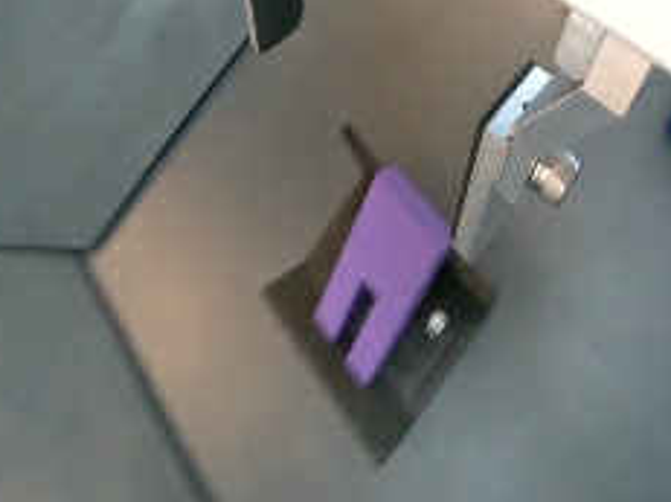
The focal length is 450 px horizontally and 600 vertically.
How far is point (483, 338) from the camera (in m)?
0.31
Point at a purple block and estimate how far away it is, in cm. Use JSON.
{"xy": [396, 245], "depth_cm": 26.8}
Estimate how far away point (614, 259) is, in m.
0.30
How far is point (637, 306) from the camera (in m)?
0.29
